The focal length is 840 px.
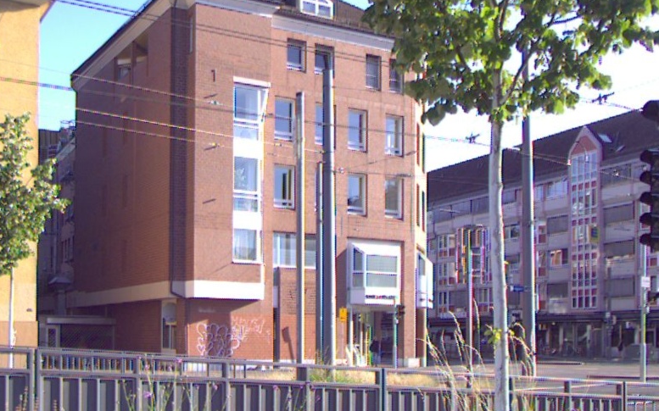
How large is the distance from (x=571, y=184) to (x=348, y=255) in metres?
40.4

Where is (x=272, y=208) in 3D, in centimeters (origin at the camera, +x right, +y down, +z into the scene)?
(-285, 13, 4138)

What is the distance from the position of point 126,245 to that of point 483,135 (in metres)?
38.2

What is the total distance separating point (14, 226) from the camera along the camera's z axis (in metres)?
17.5

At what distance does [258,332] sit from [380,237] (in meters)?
9.06

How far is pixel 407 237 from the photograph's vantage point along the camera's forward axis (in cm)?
4593

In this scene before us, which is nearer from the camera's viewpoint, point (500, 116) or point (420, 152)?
point (500, 116)

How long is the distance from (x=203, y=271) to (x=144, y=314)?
5903 mm

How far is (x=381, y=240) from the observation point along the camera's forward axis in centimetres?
4492

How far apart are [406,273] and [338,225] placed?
16.1 ft

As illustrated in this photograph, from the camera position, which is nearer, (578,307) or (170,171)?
(170,171)

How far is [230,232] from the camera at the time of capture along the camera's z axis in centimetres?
3921

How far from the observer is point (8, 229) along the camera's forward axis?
17930mm

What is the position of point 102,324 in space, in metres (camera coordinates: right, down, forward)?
(-13.32, 6.65, 47.42)

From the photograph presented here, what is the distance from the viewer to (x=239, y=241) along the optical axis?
3950 cm

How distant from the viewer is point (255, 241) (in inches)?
1561

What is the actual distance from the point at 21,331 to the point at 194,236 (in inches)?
355

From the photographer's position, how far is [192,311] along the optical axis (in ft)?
126

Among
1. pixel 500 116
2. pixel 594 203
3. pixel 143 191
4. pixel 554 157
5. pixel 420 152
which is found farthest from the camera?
pixel 554 157

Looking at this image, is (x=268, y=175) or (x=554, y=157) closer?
(x=268, y=175)

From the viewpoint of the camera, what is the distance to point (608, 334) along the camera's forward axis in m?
75.0

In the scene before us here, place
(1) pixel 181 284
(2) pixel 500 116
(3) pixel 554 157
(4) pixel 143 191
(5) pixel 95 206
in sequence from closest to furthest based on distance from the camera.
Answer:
1. (2) pixel 500 116
2. (1) pixel 181 284
3. (4) pixel 143 191
4. (5) pixel 95 206
5. (3) pixel 554 157

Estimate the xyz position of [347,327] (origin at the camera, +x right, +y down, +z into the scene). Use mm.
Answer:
(852, 6106, 43346)
